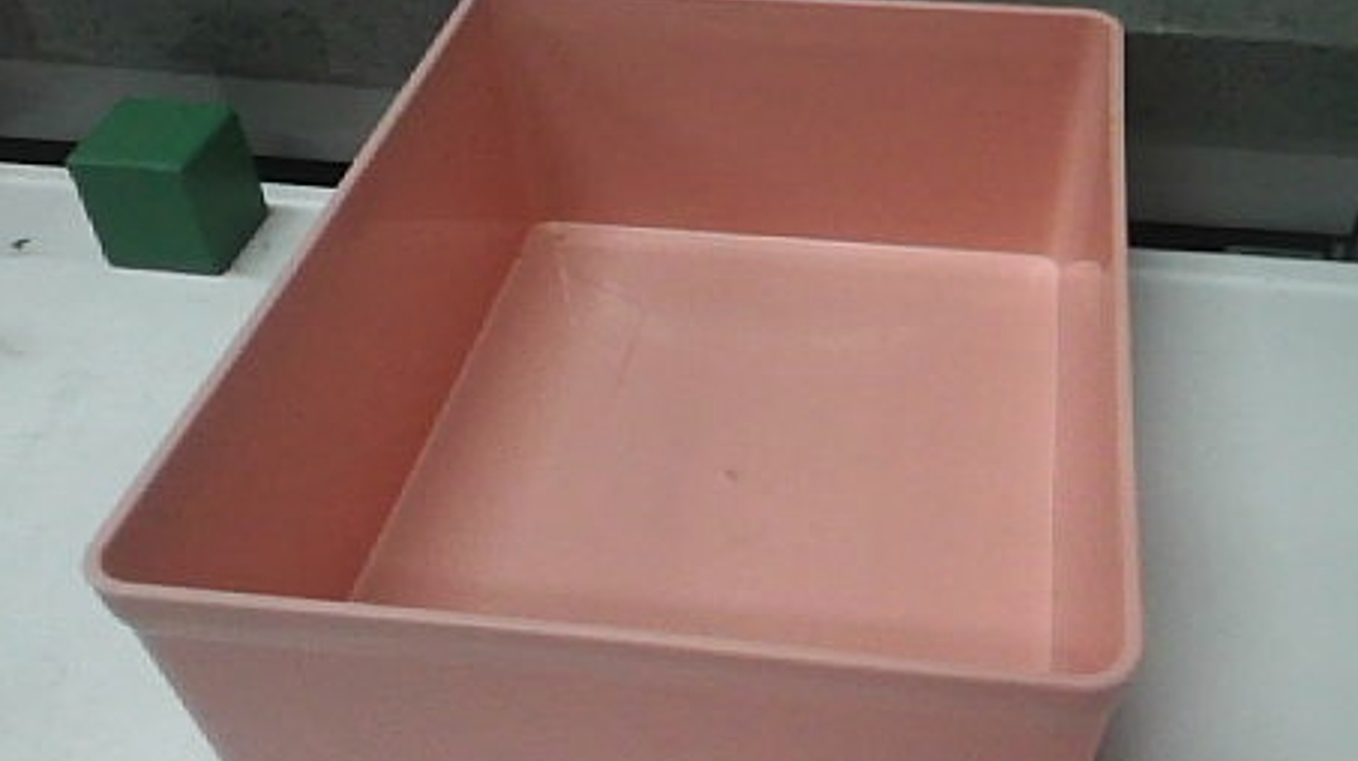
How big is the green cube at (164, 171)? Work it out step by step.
Actual size: about 7.3 cm
Endpoints: (134, 100), (208, 274)
Apparent size = sqrt((208 - 134)^2 + (274 - 100)^2) = 189 px
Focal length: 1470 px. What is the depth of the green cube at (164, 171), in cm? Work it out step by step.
Depth = focal length * actual size / apparent size = 1470 * 7.3 / 189 = 56.8 cm
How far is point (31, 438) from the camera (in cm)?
52.4
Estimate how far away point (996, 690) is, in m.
0.315
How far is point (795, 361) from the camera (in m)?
0.547
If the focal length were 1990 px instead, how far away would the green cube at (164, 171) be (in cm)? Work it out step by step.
Depth = focal length * actual size / apparent size = 1990 * 7.3 / 189 = 76.9 cm
